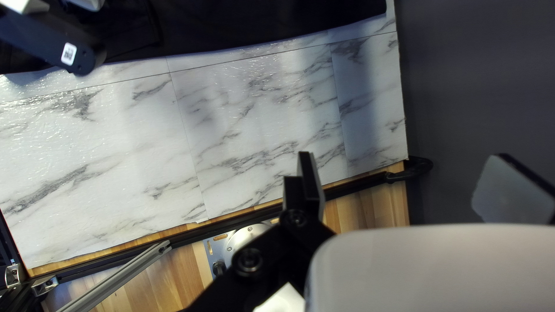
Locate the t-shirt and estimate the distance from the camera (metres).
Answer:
(242, 23), 0.534 metres

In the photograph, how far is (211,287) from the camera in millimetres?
90

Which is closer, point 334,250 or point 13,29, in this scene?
point 334,250

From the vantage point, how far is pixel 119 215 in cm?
53.5

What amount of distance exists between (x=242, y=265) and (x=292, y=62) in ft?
1.740

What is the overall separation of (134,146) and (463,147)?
621mm

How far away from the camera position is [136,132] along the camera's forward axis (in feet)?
1.708

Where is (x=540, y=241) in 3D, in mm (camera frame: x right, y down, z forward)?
(67, 21, 75)

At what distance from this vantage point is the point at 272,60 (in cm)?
56.5

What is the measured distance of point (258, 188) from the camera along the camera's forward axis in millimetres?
600

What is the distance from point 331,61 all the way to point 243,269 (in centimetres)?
56.8

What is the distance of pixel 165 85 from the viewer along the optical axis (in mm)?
521

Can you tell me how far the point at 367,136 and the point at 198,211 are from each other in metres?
0.381

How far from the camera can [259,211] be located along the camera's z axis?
60.9 cm

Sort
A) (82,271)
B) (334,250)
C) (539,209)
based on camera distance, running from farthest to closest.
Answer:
(82,271)
(539,209)
(334,250)

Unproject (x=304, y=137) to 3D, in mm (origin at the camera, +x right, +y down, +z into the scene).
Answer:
(72, -41, 610)

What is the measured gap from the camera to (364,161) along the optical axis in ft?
2.160

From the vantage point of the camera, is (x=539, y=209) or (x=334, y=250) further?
(x=539, y=209)
